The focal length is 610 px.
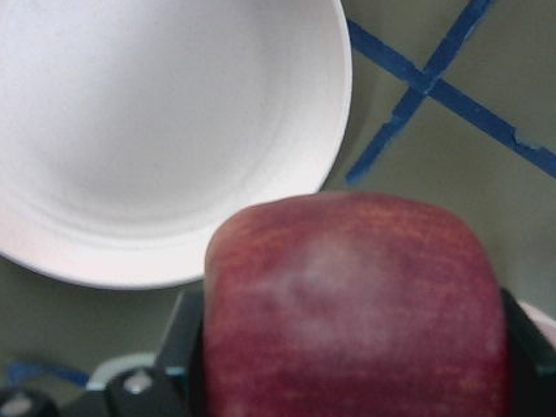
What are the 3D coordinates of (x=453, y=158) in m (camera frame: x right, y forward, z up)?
(0.088, 0.303, 0.025)

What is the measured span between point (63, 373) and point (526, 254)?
26.0 cm

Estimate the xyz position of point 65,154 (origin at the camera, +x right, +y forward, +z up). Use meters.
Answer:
(-0.100, 0.292, 0.026)

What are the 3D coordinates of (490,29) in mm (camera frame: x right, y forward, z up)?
(100, 279, 84)

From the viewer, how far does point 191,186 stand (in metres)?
0.301

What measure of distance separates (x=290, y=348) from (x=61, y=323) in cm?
24.3

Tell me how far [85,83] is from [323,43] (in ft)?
0.362

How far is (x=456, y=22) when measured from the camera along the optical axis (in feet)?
0.910

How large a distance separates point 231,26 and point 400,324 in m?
0.187

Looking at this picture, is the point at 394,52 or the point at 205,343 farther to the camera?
the point at 394,52

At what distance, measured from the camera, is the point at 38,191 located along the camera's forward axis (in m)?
0.294

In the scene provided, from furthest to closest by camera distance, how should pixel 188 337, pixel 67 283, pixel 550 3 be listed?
pixel 67 283 > pixel 550 3 > pixel 188 337

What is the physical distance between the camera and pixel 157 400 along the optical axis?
106mm

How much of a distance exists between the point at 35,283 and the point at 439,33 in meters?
0.239

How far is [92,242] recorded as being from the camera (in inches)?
11.78

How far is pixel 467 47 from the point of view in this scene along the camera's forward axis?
0.282m

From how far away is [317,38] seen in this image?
261 mm

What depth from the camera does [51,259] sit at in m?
0.291

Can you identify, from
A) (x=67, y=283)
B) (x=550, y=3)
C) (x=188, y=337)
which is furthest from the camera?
(x=67, y=283)

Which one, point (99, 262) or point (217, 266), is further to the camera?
point (99, 262)

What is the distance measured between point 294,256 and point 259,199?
16.4 cm

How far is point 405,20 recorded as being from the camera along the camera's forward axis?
0.277 metres

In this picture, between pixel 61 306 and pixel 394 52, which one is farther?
pixel 61 306
